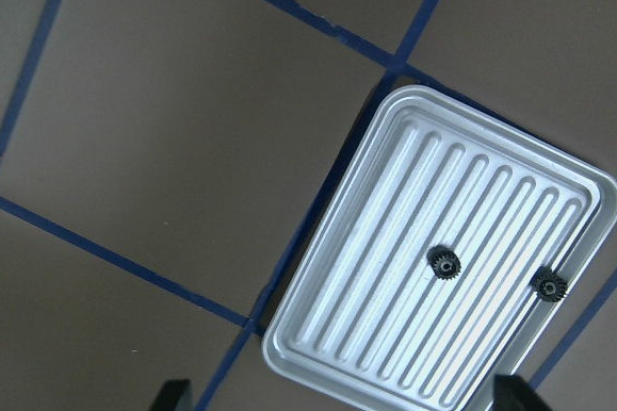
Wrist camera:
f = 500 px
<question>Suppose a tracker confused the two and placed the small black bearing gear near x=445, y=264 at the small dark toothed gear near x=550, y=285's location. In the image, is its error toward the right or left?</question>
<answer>Right.</answer>
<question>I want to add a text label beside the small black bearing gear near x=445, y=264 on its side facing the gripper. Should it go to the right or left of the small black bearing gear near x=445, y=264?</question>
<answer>Left.</answer>
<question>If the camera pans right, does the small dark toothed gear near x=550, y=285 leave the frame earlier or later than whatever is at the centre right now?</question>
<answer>Later.</answer>
